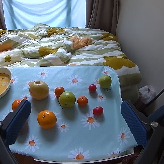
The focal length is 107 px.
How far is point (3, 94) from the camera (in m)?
0.355
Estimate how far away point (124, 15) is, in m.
1.044
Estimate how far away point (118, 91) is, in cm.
36.4
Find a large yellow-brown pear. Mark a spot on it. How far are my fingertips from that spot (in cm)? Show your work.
Where the fingertips would meet: pixel (76, 100), depth ~ 12.9 cm
Large yellow-brown pear: pixel (39, 90), depth ~ 34.1 cm
Ahead = object depth - fingertip depth = 34.1 - 12.9 = 21.2 cm
Right of the fingertips ~ -12.2 cm
Down from the fingertips ~ 2.9 cm
Distance = sqrt(ahead**2 + right**2 + down**2) = sqrt(21.2**2 + (-12.2)**2 + 2.9**2) = 24.6 cm
